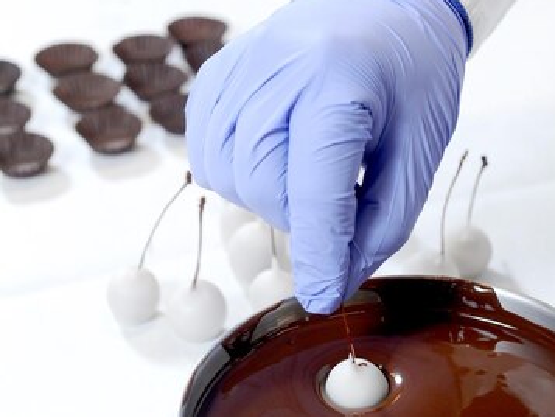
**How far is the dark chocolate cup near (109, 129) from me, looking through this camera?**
approximately 133.8 centimetres

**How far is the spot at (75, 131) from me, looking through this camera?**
approximately 134.7 centimetres

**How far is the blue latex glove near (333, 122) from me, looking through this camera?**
approximately 97.6 centimetres

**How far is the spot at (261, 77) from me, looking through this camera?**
approximately 100.6 centimetres

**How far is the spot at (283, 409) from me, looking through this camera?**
approximately 95.7 centimetres

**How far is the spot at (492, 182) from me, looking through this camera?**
approximately 127.8 centimetres

